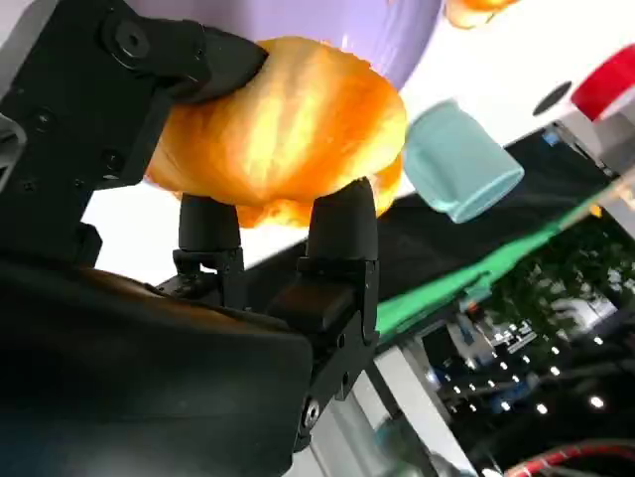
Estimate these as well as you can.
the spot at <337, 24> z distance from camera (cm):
22.1
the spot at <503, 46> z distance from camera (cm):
34.3
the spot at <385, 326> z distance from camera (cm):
88.7
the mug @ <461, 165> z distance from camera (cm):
34.9
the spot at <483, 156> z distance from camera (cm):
34.6
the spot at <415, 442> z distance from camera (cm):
114.9
